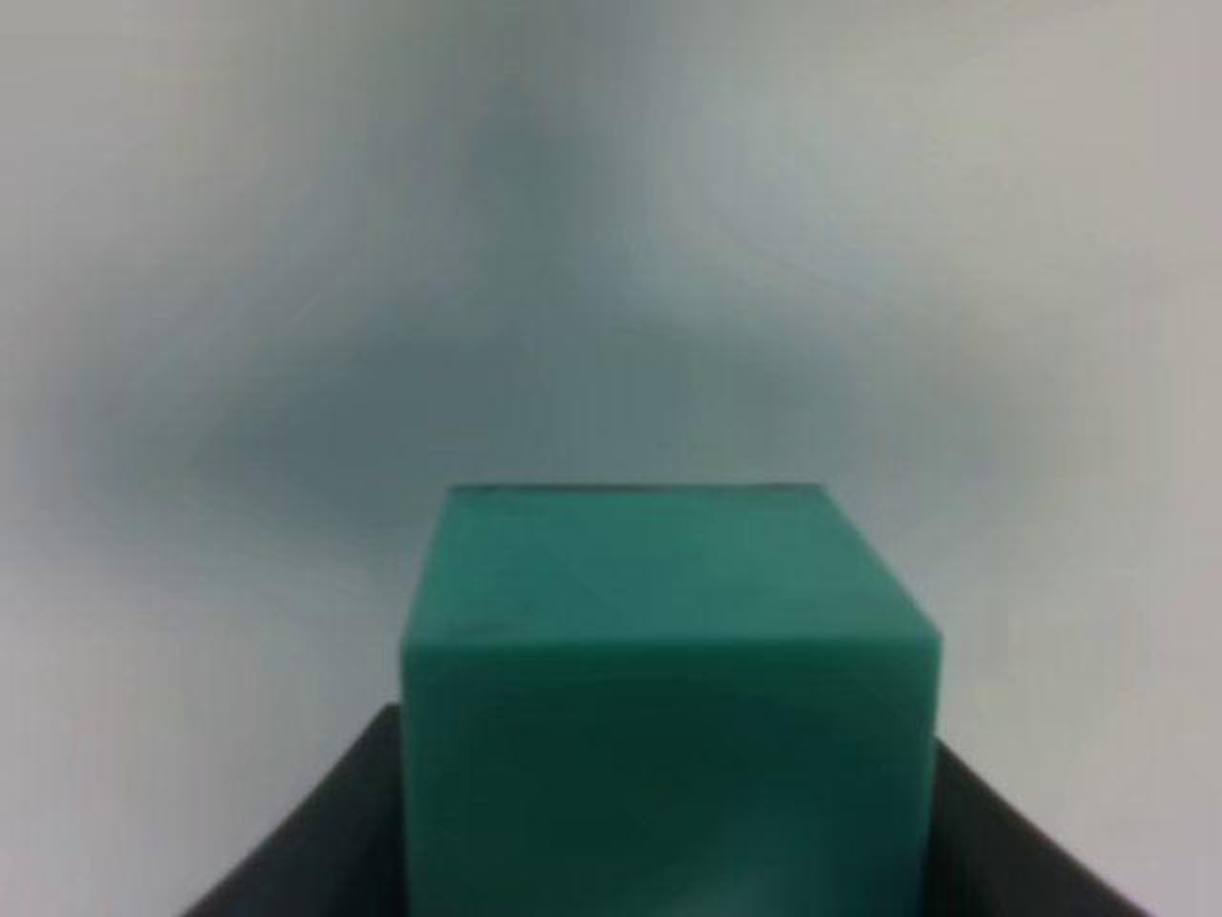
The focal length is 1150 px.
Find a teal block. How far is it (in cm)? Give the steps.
Position in the image: (673, 686)
Edges: (405, 702), (934, 702)
Size in the image = 934 - 405 = 529 px
True size ≈ 4.2 cm
Depth = focal length × true size / size in the image = 1150 × 4.2 / 529 = 9.1 cm
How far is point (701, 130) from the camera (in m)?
0.173
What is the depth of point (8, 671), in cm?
18.7
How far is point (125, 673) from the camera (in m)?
0.188
